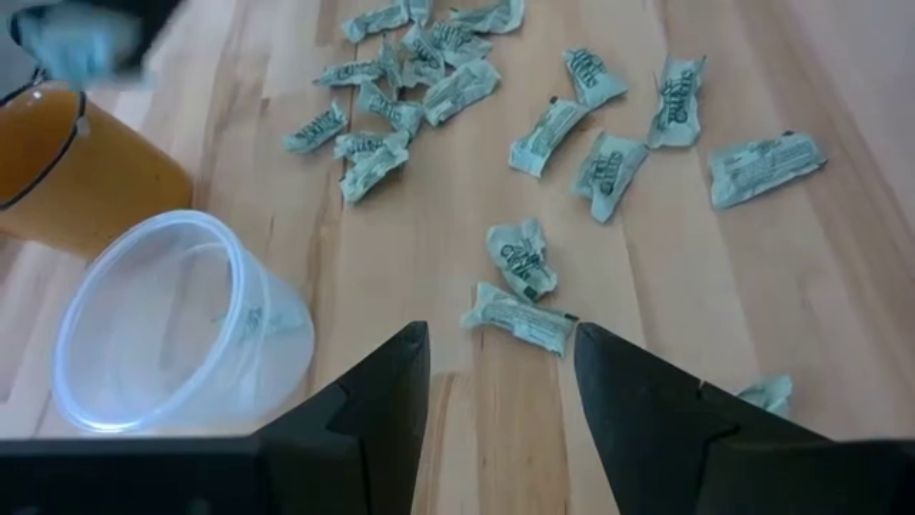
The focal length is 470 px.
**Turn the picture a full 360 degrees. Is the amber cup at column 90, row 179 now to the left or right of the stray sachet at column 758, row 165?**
Left.

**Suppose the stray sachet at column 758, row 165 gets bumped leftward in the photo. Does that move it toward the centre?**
Yes.

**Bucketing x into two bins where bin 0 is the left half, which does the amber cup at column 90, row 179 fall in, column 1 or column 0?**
Column 0.

